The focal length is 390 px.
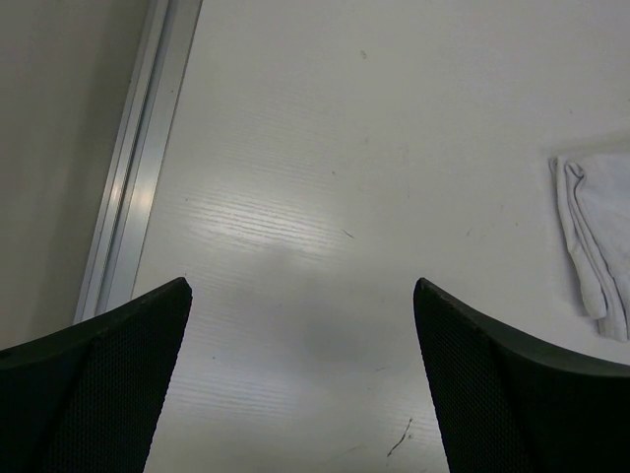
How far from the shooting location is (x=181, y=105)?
0.34 m

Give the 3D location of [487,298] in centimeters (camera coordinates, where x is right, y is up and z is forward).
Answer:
(16.4, -5.5, 36.6)

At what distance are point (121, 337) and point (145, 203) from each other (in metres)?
0.27

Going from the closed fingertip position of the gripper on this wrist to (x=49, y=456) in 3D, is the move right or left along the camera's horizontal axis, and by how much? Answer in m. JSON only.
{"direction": "left", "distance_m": 0.044}

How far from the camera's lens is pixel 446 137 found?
0.37 metres

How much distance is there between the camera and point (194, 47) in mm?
345

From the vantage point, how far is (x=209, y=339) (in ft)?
1.12

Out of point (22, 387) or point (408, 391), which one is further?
point (408, 391)

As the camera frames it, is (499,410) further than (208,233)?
No

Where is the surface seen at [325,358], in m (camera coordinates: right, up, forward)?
(0.009, -0.107, 0.350)

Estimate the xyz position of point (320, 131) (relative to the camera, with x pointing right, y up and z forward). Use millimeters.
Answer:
(5, 99, 355)

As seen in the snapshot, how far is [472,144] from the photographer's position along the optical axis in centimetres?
36.8

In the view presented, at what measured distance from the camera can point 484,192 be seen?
1.208ft

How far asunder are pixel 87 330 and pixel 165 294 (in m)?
0.03

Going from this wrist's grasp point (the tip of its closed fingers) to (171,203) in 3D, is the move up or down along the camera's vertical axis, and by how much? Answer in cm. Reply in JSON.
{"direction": "up", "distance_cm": 4.9}

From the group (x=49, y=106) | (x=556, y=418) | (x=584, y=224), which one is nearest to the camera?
(x=556, y=418)

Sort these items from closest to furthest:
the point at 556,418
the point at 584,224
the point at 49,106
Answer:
the point at 556,418 < the point at 49,106 < the point at 584,224

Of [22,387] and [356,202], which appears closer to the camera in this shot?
[22,387]

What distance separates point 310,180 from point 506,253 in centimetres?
20.0

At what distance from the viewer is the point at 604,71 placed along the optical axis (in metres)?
0.38

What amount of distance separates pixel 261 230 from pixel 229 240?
0.097 feet

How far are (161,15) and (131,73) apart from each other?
61 millimetres

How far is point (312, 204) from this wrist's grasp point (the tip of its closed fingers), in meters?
0.21

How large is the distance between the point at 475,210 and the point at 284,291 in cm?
19.6

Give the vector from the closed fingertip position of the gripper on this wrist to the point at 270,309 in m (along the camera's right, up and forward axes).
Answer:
(-0.034, -0.046, 0.196)

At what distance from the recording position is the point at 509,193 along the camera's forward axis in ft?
1.22

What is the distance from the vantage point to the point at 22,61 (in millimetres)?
328
